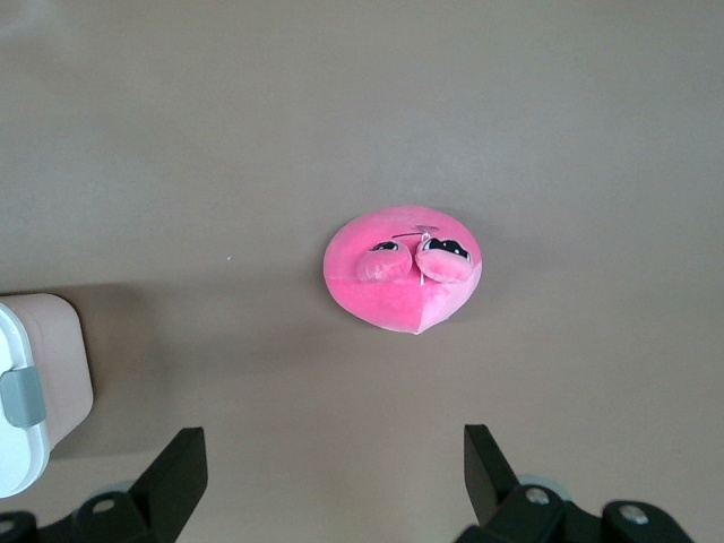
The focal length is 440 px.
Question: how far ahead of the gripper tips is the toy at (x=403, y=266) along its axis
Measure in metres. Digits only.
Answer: 0.259

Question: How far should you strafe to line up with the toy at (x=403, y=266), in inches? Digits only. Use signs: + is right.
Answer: 2.0

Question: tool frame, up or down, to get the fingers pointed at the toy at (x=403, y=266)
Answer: up

